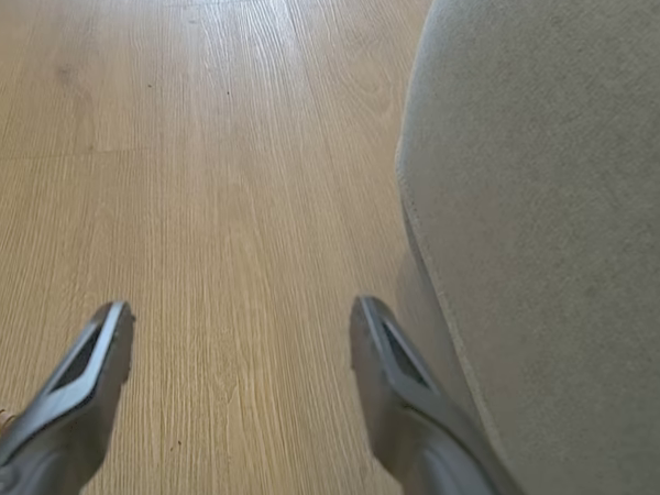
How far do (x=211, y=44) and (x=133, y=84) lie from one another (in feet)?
0.395

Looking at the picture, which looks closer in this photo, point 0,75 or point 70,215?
point 70,215

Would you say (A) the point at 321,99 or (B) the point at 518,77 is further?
(A) the point at 321,99

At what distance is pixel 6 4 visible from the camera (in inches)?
28.17

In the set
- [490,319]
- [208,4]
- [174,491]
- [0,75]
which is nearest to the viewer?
[490,319]

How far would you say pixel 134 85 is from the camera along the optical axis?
0.621 m

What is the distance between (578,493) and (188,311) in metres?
0.312

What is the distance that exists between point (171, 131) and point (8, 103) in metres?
0.212

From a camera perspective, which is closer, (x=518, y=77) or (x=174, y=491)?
(x=518, y=77)

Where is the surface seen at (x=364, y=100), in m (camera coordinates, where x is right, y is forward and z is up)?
(0.039, 0.628, 0.168)

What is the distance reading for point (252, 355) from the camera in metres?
0.431

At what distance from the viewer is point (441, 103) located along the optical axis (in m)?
0.303

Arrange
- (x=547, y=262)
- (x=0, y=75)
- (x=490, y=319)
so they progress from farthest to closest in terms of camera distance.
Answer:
(x=0, y=75), (x=490, y=319), (x=547, y=262)

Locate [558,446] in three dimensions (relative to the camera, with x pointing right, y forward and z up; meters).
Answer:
(0.086, 0.228, -0.076)

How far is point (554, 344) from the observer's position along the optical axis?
224 millimetres

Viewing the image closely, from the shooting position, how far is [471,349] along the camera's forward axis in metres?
0.294

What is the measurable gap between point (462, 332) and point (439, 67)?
0.468 feet

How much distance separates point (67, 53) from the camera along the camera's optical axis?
0.652m

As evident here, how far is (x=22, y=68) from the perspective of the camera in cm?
63.0

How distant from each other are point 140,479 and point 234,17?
23.33 inches

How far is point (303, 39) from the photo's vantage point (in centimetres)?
69.2

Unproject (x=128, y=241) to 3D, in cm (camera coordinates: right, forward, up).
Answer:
(-18.8, 48.7, 0.5)

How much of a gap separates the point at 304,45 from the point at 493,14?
0.473 metres
